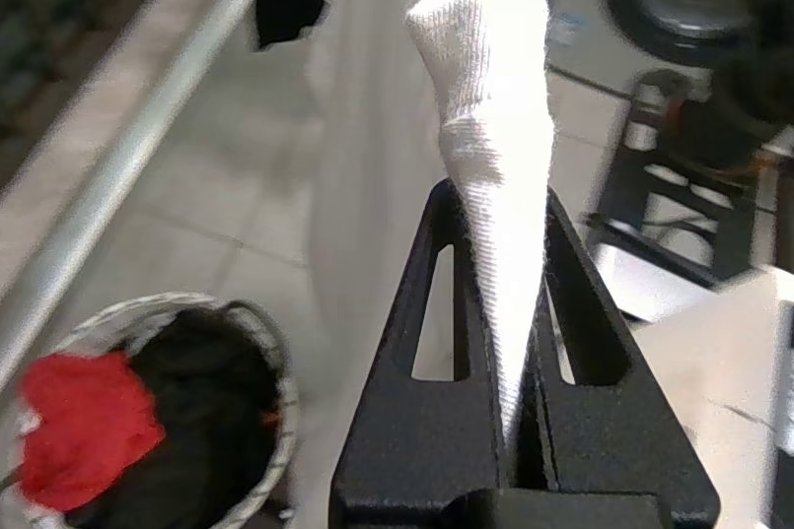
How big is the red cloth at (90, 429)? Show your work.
True span ≈ 18.3 cm
Endpoints: (88, 357), (93, 498)
Apparent span = sqrt((93 - 88)^2 + (498 - 357)^2) = 141 px
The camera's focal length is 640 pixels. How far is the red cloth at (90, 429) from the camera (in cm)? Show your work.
Distance = focal length * true span / apparent span = 640 * 18.3 / 141 = 83.1 cm
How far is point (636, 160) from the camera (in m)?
0.580
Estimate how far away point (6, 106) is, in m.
0.998
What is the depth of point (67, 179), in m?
1.077
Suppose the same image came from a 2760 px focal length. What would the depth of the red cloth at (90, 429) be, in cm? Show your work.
Distance = focal length * true span / apparent span = 2760 * 18.3 / 141 = 358.2 cm
